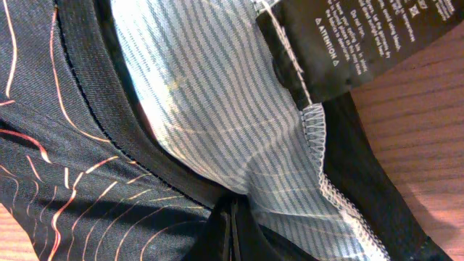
Operator: Work out where to send the fingers, relative to themselves, to reach the black care label at (348, 43).
Robot: Right 3 cm; up 7 cm; back 0 cm.
